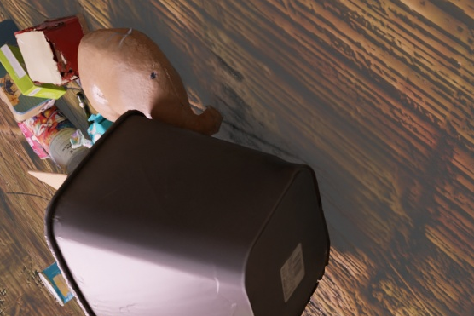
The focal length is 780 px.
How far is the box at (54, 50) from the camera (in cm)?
112.5
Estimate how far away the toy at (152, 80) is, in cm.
91.8
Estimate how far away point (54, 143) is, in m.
1.36
